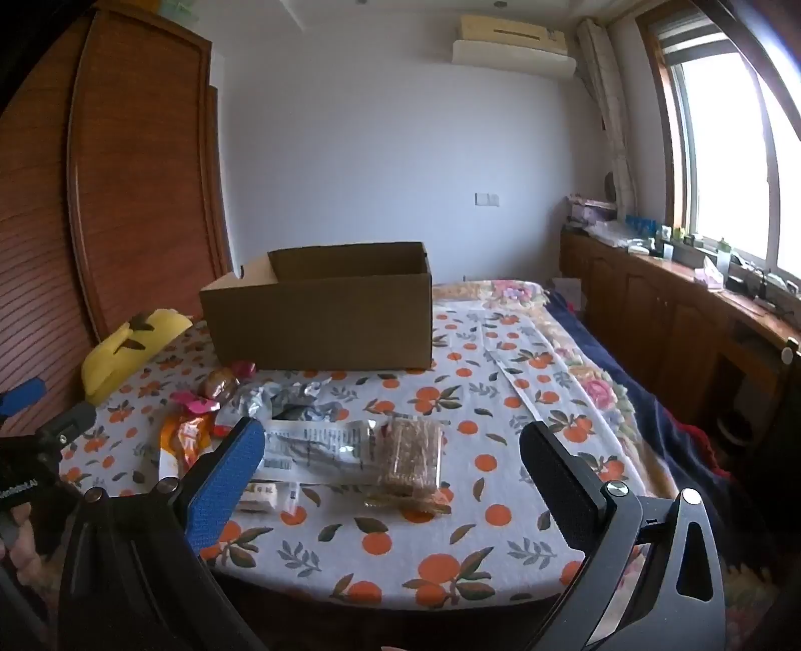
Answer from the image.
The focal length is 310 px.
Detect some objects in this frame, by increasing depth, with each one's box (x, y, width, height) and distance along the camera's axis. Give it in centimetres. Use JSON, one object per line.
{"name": "white plastic packet", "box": [236, 481, 64, 34], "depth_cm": 20.1}
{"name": "clear plastic food package", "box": [367, 417, 84, 96], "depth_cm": 22.7}
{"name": "white plastic packet", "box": [253, 420, 127, 65], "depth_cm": 24.6}
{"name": "clear plastic food package", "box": [199, 368, 40, 36], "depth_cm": 32.4}
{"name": "brown cardboard box", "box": [200, 242, 232, 128], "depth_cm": 35.2}

